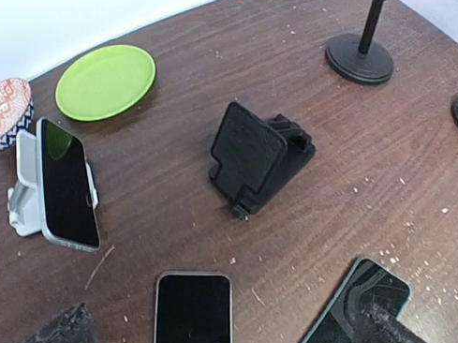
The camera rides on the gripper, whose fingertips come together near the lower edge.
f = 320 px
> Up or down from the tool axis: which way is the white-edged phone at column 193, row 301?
down
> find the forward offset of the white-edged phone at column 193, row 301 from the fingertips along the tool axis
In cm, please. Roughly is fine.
14cm
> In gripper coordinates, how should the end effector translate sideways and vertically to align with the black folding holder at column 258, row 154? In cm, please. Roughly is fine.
right by 3cm, then down by 2cm
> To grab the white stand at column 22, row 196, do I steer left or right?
left
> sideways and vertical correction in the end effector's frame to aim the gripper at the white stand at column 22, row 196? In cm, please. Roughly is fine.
left by 22cm, then down by 7cm
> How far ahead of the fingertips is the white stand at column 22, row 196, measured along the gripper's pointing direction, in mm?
189mm
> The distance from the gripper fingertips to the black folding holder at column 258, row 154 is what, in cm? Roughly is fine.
20cm
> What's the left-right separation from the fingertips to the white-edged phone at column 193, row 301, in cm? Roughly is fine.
left by 3cm
